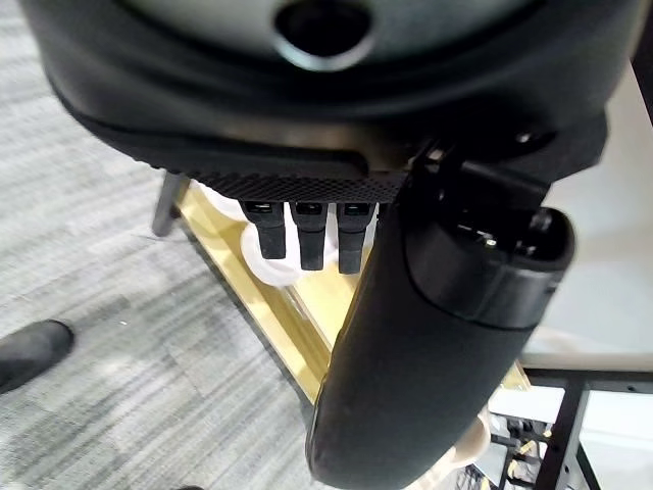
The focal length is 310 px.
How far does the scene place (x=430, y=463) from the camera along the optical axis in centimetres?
7.6

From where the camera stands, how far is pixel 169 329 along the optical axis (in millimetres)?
535

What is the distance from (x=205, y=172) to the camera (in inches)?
2.52

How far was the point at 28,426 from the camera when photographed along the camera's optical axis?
41.8 cm

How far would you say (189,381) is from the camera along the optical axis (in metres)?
0.54

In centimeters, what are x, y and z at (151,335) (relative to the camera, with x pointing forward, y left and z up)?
(52.0, 31.9, -13.3)

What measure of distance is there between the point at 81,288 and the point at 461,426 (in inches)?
23.62

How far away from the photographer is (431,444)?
0.07 meters

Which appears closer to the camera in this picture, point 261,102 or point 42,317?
point 261,102

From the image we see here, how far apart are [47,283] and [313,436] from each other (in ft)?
1.88

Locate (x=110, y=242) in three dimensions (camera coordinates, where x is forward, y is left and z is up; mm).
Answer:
(513, 382, 23)

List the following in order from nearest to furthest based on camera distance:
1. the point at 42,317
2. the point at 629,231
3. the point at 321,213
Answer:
the point at 321,213 < the point at 629,231 < the point at 42,317

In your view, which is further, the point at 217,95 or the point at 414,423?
the point at 414,423

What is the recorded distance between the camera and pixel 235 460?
549 mm

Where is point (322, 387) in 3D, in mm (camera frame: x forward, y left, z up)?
(85, 5, -36)

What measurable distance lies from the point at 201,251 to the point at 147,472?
36.3 centimetres

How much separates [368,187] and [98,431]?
0.60m

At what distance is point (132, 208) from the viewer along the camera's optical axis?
535 mm

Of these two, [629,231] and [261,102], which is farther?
[629,231]

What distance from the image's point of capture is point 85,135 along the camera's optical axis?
1.696ft

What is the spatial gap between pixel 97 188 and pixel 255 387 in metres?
0.44

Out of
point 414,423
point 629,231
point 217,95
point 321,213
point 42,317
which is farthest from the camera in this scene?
point 42,317

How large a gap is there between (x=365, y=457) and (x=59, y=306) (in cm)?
58.2
